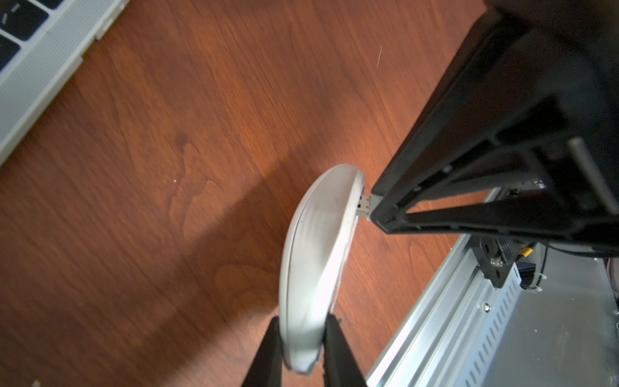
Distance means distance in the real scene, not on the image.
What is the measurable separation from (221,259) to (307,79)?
0.14 m

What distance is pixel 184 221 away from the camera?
12.2 cm

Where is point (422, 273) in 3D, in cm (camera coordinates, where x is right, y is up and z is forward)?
(11.4, -6.9, 21.1)

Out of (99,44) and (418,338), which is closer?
(99,44)

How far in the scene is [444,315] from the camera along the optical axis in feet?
0.72

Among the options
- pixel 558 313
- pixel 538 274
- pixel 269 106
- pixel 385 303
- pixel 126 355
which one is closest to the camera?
pixel 126 355

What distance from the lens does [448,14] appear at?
0.28 metres

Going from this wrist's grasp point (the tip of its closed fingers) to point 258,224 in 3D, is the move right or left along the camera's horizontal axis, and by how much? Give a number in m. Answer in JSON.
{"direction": "left", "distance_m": 0.031}

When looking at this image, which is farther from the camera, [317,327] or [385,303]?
[385,303]

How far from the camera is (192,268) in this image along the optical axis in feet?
0.40

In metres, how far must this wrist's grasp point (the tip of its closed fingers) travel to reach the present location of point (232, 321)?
0.06

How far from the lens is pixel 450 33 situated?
10.78 inches

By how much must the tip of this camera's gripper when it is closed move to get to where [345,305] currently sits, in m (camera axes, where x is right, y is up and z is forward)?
(0.031, -0.027, 0.071)

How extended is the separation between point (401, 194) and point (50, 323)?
0.16 meters

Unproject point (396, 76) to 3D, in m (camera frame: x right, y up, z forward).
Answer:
(0.091, 0.114, 0.217)

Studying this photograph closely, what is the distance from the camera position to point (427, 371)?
20.1cm

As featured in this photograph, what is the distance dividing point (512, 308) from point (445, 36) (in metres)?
0.34

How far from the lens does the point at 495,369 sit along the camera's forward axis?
0.25m

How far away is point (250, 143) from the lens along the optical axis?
5.62 inches

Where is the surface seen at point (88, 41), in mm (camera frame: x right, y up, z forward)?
(-105, 71, 104)

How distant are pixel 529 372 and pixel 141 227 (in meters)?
0.47

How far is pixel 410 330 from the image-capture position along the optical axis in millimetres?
197

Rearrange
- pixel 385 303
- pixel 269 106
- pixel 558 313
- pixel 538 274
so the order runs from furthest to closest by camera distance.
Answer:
pixel 558 313 → pixel 538 274 → pixel 385 303 → pixel 269 106

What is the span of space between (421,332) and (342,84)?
8.76 inches

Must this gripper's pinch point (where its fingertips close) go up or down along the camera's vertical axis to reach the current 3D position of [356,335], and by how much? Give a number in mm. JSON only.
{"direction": "down", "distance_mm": 50}

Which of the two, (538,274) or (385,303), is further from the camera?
(538,274)
